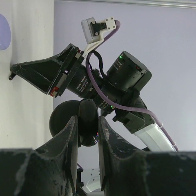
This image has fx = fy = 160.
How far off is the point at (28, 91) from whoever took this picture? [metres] 0.380 metres.
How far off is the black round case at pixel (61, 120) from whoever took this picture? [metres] 0.163 metres.
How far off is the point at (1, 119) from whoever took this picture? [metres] 0.252 metres.
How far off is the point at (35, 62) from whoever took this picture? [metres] 0.277 metres.
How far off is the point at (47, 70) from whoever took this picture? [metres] 0.280 metres.
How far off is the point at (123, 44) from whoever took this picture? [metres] 0.804 metres.
